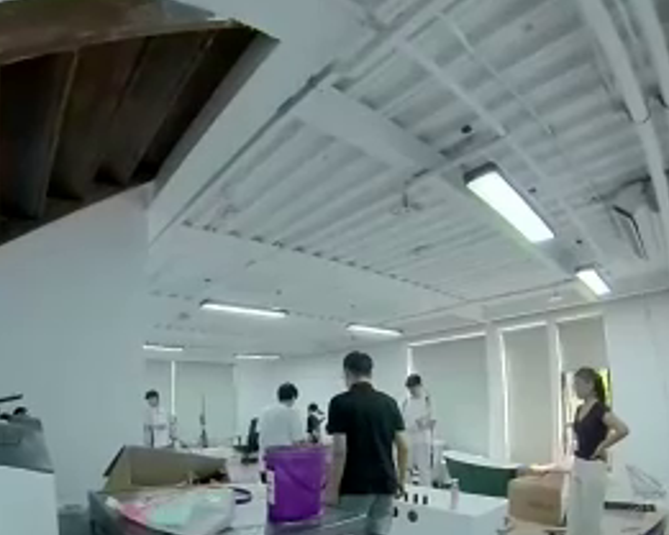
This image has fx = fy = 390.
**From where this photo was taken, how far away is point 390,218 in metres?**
3.38

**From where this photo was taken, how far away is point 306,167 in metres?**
2.59

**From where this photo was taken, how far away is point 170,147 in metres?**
2.06

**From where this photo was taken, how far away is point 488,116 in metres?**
1.91

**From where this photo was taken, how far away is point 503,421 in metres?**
5.29

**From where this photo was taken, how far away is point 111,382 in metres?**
1.72

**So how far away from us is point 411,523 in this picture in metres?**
3.01

